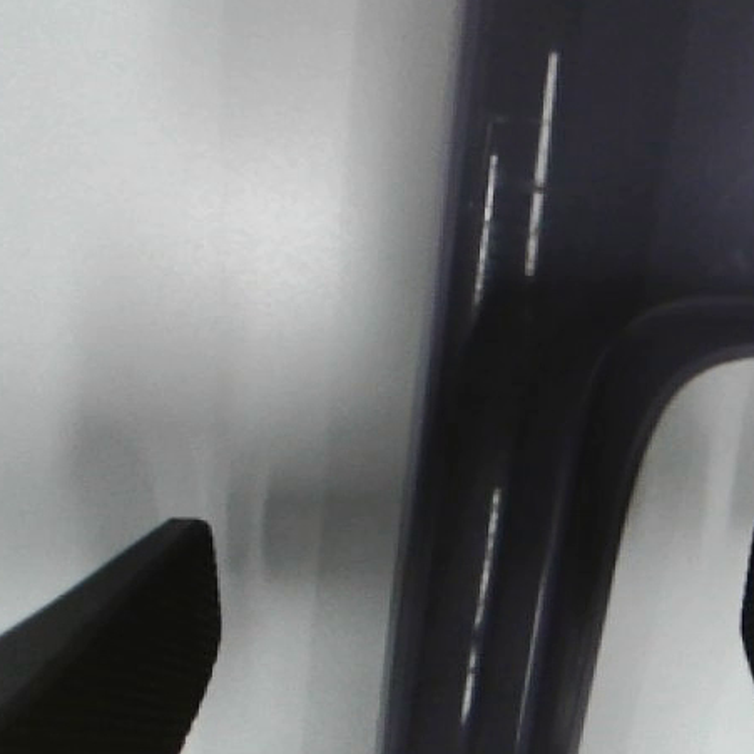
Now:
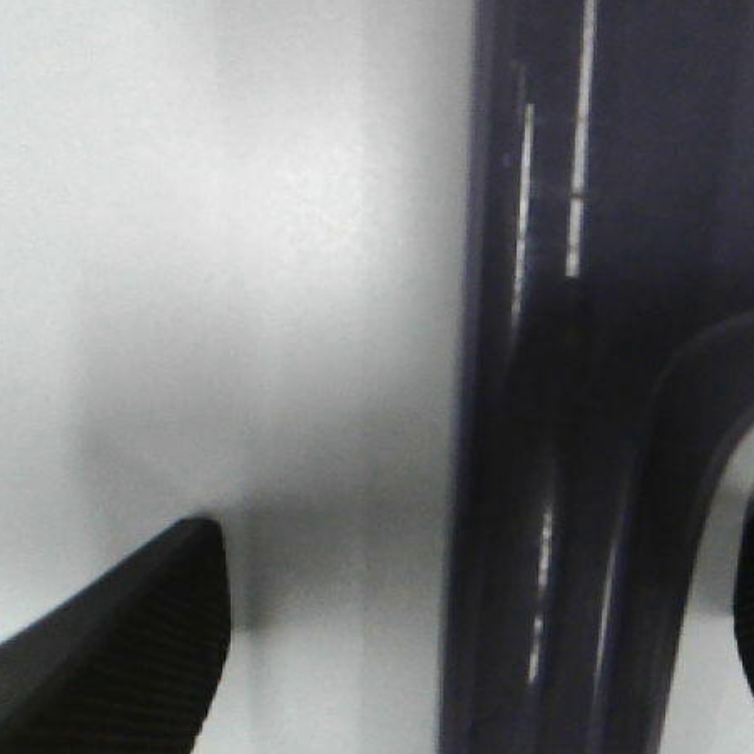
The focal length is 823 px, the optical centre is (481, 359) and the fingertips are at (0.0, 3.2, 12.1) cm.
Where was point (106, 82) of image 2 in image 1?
[104, 88]
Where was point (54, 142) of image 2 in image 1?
[52, 141]
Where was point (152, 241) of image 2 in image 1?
[142, 241]
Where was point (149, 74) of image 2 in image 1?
[145, 82]
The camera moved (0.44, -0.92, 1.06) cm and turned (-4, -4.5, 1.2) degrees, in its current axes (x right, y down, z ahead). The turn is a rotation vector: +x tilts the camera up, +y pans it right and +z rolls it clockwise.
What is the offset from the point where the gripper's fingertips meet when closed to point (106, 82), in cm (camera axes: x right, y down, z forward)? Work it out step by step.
Match in image 1: (104, 88)
Lens distortion: small
With the camera's turn undone = (104, 88) rotated by (4, 4.5, -1.2) degrees = (165, 40)
Parallax in x = 165 - 106 = 59 px
Pixels from centre = 165 - 481 = -316 px
Depth = (focal length * move right - pixels from centre * move ahead) / parallax = (823 * 0.44 - (-316) * 1.06) / 59 = (362.12 - (-334.96)) / 59 = 697.08 / 59 = 11.8 cm
Right of the camera = (x - centre x) * depth / focal length = (106 - 481) * 11.8 / 823 = -5.4 cm
Down from the camera = (y - centre y) * depth / focal length = (82 - 359) * 11.8 / 823 = -4.0 cm
Offset = (right, down, depth) - fingertips = (-5.4, -4.0, 11.8) - (0.0, 3.2, 12.1) = (-5.4, -7.2, -0.3) cm
Between the fingers? no
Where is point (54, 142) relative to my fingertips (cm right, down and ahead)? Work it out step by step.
Match in image 1: (52, 141)
Lens distortion: small
With the camera's turn undone = (52, 141) rotated by (4, 4.5, -1.2) degrees = (119, 96)
Parallax in x = 119 - 54 = 65 px
Pixels from centre = 119 - 481 = -362 px
Depth = (focal length * move right - pixels from centre * move ahead) / parallax = (823 * 0.44 - (-362) * 1.06) / 65 = (362.12 - (-383.72)) / 65 = 745.84 / 65 = 11.5 cm
Right of the camera = (x - centre x) * depth / focal length = (54 - 481) * 11.5 / 823 = -6.0 cm
Down from the camera = (y - centre y) * depth / focal length = (142 - 359) * 11.5 / 823 = -3.0 cm
Offset = (right, down, depth) - fingertips = (-6.0, -3.0, 11.5) - (0.0, 3.2, 12.1) = (-6.0, -6.2, -0.6) cm
Between the fingers? no
